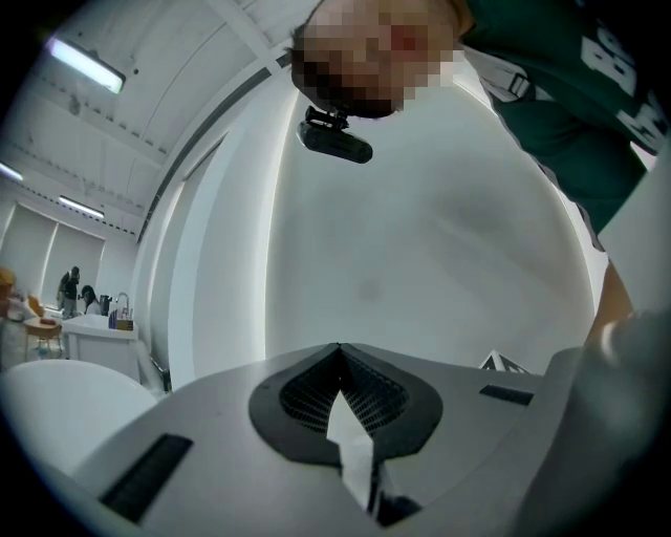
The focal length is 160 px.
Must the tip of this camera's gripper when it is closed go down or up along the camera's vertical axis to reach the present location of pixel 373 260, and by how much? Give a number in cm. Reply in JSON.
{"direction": "up", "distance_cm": 6.9}

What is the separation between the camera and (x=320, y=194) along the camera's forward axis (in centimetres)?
37.7

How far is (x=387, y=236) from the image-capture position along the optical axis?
28.4 cm

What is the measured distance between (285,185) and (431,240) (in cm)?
43.7

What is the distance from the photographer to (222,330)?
281mm

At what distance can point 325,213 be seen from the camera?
35.5cm

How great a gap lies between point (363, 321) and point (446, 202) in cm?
26.9

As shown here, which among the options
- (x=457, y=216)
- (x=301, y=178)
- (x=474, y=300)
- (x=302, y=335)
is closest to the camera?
(x=474, y=300)

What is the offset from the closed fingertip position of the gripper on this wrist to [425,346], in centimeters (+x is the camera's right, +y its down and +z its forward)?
(13.2, 7.0, 10.8)

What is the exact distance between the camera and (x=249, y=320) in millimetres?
344

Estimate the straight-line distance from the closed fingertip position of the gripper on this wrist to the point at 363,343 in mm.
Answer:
173

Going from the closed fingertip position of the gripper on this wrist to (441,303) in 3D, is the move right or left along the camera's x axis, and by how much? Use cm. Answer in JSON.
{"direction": "right", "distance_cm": 15.9}

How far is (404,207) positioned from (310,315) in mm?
285

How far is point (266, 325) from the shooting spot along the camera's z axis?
35.9cm

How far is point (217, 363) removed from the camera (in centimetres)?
25.1

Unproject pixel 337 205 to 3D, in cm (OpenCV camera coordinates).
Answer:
(0.1, -14.7, 34.7)

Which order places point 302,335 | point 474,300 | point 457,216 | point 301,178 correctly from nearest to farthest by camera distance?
point 474,300 < point 457,216 < point 302,335 < point 301,178

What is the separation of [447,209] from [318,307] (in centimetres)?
31.2

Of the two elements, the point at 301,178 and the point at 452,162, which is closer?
the point at 452,162

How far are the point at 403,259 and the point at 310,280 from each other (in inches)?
7.40

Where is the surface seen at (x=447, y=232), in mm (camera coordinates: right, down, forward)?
(192, -64, 240)

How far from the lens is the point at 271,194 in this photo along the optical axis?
0.459 m

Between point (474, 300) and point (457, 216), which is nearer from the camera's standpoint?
point (474, 300)

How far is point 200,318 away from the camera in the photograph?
246mm

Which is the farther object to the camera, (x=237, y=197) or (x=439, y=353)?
(x=237, y=197)

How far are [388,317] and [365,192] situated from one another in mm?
261

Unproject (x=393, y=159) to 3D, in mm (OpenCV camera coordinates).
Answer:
(133, -256, 316)
